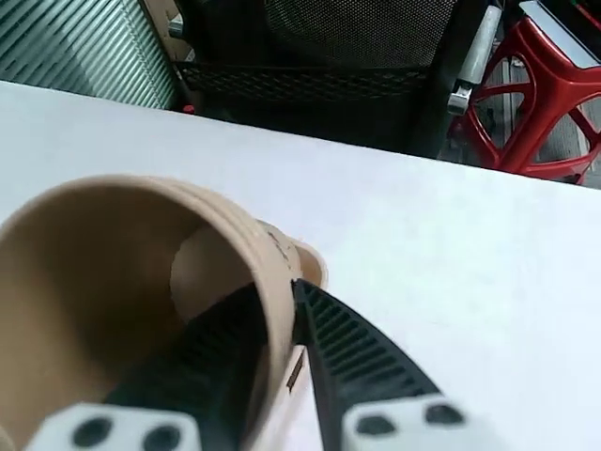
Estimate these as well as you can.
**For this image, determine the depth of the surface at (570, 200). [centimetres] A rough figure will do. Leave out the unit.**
41

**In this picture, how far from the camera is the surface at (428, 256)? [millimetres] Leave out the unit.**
385

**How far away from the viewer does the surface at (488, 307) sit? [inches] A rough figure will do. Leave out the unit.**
14

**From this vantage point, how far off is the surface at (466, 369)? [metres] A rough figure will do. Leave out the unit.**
0.34

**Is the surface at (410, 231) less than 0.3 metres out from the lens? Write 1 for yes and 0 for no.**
0

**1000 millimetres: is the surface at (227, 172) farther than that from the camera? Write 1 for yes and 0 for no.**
0

